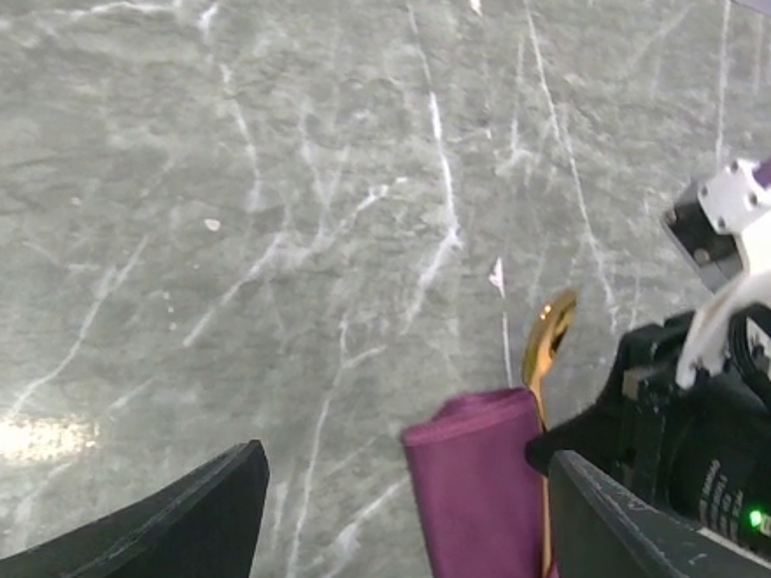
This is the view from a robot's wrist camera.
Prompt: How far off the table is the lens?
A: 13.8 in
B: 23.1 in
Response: A: 13.8 in

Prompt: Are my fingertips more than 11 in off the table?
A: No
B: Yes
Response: A: No

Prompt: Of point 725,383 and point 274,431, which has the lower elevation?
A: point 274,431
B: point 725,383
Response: A: point 274,431

